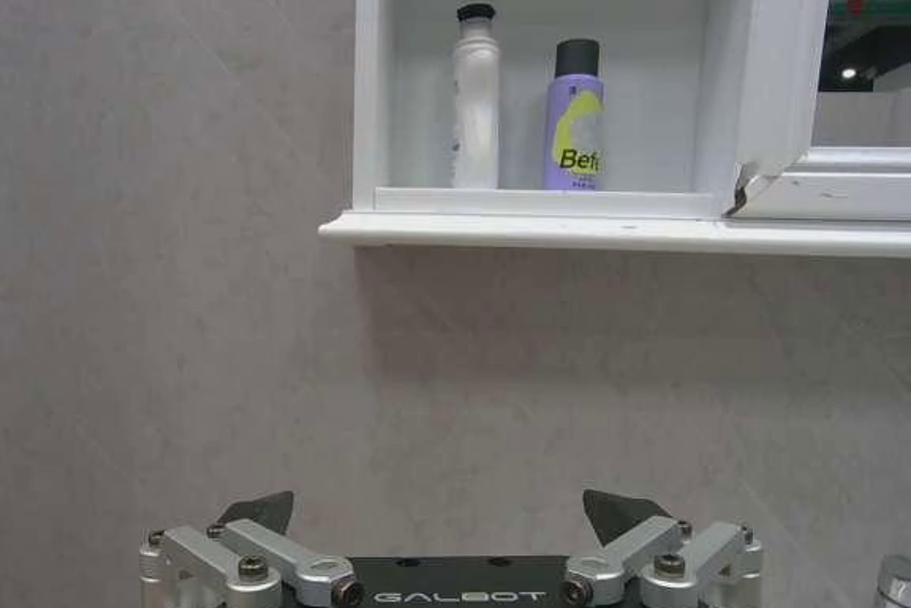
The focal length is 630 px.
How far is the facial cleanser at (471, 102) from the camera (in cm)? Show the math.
True span ~ 3.5 cm
Opposite edges: (454, 102), (498, 102)
Apparent span = 498 - 454 = 44 px
Distance from the camera = focal length * true span / apparent span = 630 * 3.5 / 44 = 50.1 cm
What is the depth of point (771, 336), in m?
0.541
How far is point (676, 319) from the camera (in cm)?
55.0
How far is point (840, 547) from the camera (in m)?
0.560
